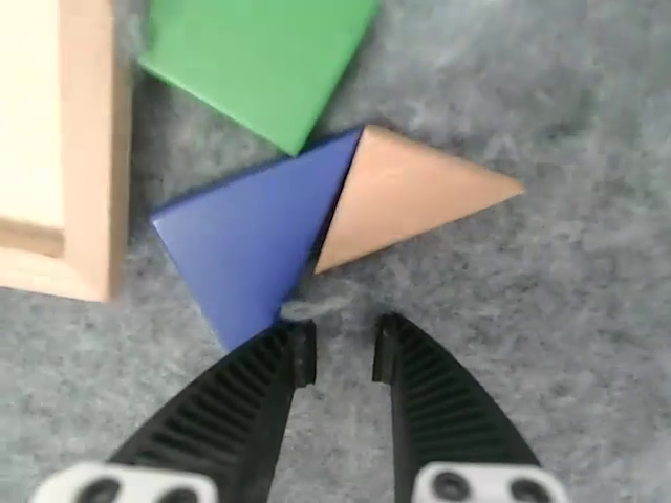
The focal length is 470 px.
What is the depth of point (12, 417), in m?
0.14
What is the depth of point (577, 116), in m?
0.11
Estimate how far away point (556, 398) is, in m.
0.14
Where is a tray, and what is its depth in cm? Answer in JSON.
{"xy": [63, 136], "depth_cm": 9.9}
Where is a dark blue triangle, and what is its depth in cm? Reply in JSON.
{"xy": [262, 236], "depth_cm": 11.2}
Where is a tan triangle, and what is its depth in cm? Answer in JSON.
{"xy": [409, 194], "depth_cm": 10.8}
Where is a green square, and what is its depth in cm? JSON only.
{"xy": [262, 58], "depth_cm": 9.5}
